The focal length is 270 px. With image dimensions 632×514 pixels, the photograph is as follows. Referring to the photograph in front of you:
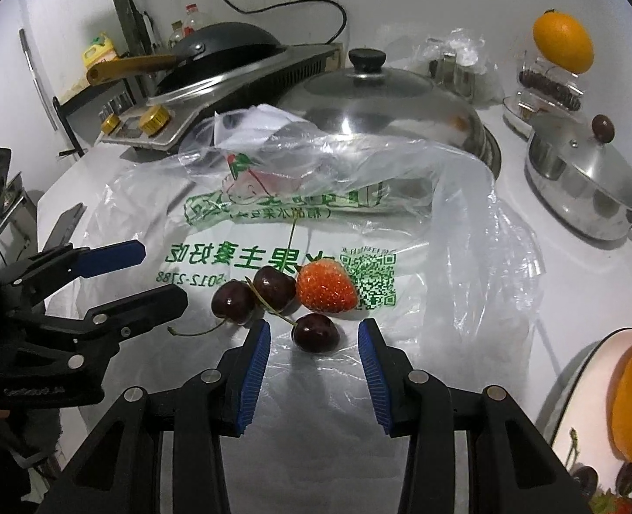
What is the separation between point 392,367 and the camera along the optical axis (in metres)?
0.084

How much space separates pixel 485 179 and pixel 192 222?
0.230 meters

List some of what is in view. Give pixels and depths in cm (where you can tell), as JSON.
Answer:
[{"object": "lidded wok", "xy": [379, 105], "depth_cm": 22.5}, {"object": "clear plastic bag", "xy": [274, 249]}, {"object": "black pan", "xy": [230, 57], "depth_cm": 36.5}, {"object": "small lidded saucepan", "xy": [588, 175]}, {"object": "white plate", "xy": [588, 388]}, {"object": "red strawberry", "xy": [326, 292], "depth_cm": 14.3}]

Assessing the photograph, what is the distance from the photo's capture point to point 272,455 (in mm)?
116

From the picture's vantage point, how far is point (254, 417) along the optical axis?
0.429ft

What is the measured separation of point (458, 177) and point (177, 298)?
0.150m

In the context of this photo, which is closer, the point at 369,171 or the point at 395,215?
the point at 369,171

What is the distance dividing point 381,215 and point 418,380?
136 millimetres

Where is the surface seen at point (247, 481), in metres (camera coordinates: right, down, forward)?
(-0.038, 0.124, 0.106)

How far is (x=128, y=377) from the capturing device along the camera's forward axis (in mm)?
149

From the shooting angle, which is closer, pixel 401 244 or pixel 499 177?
pixel 401 244

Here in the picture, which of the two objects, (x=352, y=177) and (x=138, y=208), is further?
(x=138, y=208)

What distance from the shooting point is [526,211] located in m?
0.195

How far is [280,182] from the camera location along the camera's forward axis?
0.182 meters

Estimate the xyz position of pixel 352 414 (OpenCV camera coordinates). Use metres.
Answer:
(0.020, 0.085, 0.126)

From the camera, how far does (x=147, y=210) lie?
0.192 m

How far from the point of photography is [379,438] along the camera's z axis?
0.116 meters

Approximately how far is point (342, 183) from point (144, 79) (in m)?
1.144
